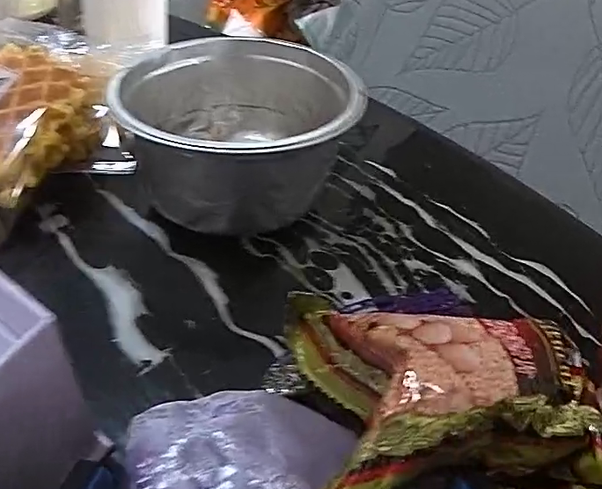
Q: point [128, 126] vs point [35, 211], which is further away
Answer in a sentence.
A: Of point [128, 126] and point [35, 211], the more remote from the camera is point [35, 211].
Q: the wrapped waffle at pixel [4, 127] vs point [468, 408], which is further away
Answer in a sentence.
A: Of the wrapped waffle at pixel [4, 127] and point [468, 408], the more remote from the camera is the wrapped waffle at pixel [4, 127].
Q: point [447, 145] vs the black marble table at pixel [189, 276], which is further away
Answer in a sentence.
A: Of point [447, 145] and the black marble table at pixel [189, 276], the more remote from the camera is point [447, 145].
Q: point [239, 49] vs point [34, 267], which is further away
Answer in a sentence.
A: Of point [239, 49] and point [34, 267], the more remote from the camera is point [239, 49].
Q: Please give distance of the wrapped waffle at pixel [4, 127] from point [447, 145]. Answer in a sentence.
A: The estimated distance from point [447, 145] to the wrapped waffle at pixel [4, 127] is 22.5 centimetres.
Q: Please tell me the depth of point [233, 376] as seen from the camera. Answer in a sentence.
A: Point [233, 376] has a depth from the camera of 16.5 centimetres.
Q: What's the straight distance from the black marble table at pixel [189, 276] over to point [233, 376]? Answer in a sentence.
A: The distance of the black marble table at pixel [189, 276] from point [233, 376] is about 4.7 centimetres.
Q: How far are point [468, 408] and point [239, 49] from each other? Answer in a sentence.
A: Point [468, 408] and point [239, 49] are 19.0 centimetres apart.
